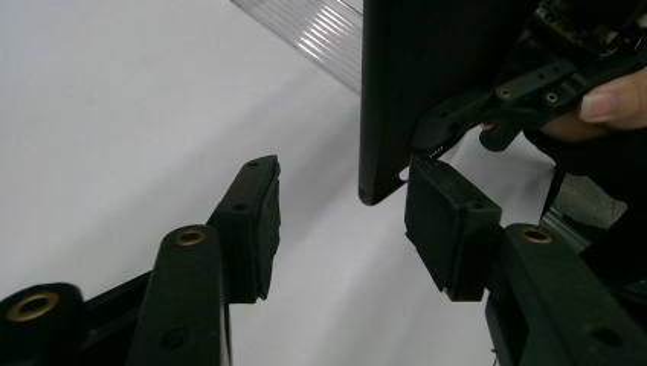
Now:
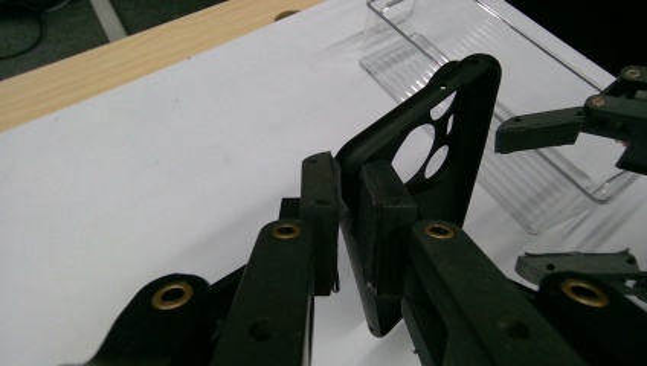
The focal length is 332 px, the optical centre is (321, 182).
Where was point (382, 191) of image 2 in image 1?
on the gripper
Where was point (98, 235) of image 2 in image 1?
out of view
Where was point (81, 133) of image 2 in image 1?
out of view
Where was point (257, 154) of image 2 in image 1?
[128, 92]
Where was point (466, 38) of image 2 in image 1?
out of view
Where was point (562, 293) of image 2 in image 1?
on the gripper
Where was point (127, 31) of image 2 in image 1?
out of view
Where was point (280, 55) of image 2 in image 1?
out of view
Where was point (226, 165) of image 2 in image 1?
[90, 106]
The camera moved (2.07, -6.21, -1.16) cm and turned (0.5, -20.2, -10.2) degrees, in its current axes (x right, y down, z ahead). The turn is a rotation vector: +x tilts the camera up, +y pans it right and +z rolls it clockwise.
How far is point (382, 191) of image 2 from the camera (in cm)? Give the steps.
In image 1: it moves with the camera, so can't triangulate
Depth ≈ 8.7 cm
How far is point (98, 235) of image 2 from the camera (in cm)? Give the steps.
In image 1: out of view, so can't triangulate
Depth ≈ 27.0 cm
